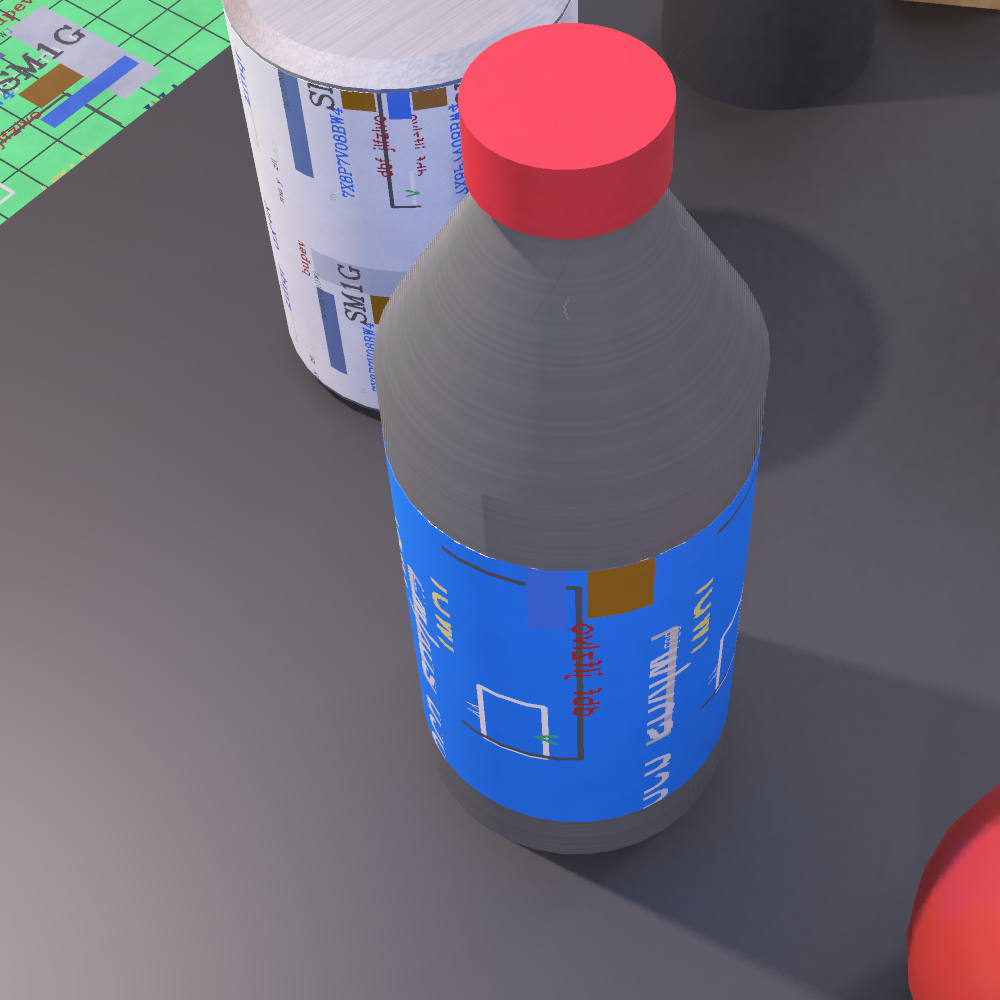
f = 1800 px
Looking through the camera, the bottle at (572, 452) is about 26.7 centimeters away.
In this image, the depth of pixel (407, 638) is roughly 40.1 centimeters.
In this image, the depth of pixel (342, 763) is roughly 38.3 centimeters.
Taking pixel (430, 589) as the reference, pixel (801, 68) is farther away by 17.6 centimeters.
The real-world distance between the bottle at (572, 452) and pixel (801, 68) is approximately 25.5 centimeters.
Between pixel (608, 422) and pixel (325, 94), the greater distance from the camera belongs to pixel (325, 94).
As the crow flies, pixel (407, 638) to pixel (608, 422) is 14.7 centimeters.
